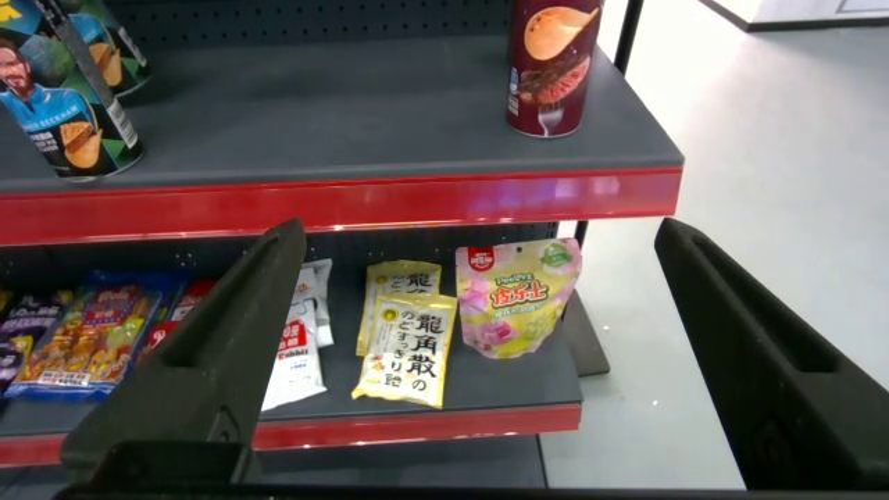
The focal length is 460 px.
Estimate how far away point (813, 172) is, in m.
1.999
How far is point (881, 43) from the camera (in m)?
2.788
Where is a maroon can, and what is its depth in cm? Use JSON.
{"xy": [553, 34], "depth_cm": 32.7}
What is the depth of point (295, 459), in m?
0.817
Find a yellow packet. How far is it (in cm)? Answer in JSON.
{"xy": [406, 360], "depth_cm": 70.9}
